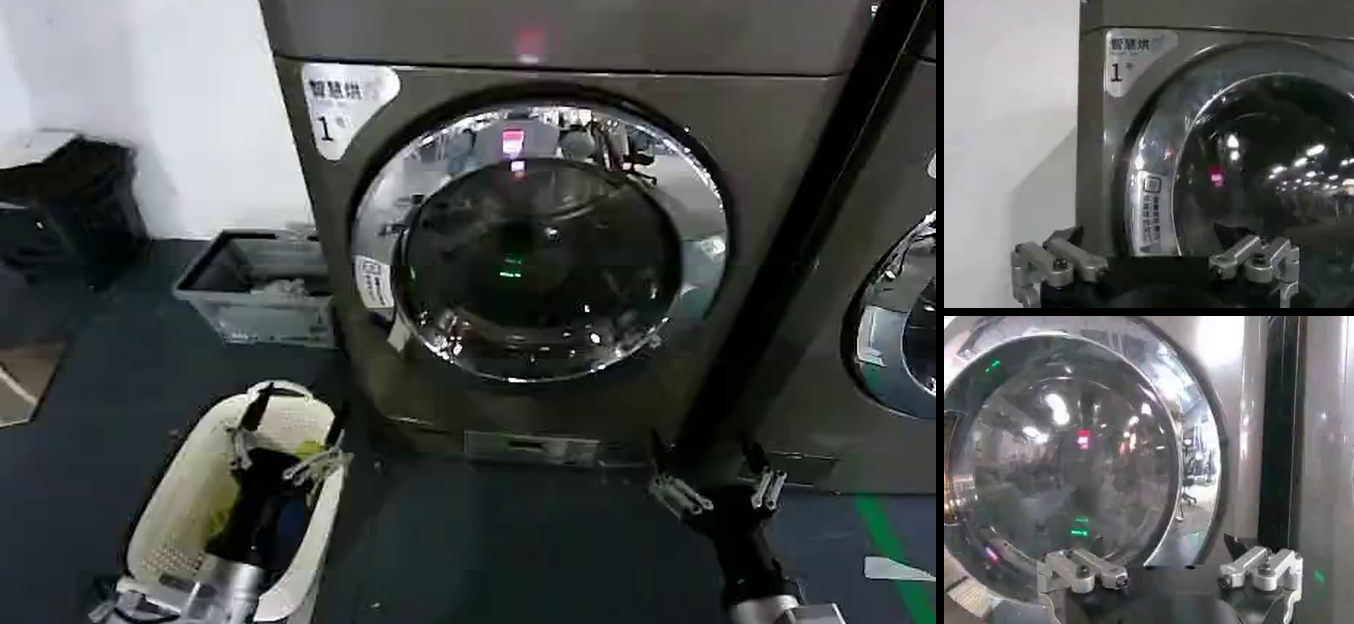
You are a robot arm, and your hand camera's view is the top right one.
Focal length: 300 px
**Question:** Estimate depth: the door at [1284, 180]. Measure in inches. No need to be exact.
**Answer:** About 23 in

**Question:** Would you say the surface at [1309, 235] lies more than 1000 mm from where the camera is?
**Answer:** No

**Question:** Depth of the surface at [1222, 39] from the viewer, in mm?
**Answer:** About 552 mm

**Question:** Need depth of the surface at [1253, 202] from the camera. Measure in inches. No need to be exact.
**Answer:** About 22 in

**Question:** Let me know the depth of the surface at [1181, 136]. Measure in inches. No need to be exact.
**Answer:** About 20 in

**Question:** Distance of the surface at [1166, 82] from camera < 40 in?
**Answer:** Yes

